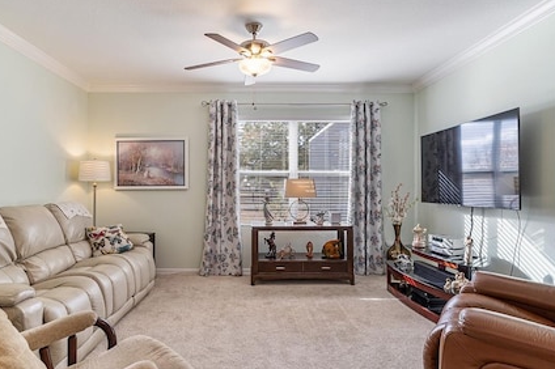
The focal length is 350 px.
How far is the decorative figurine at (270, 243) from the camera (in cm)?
454.9
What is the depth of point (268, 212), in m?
4.566
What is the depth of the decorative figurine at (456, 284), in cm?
298.6
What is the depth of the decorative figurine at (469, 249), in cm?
305.3
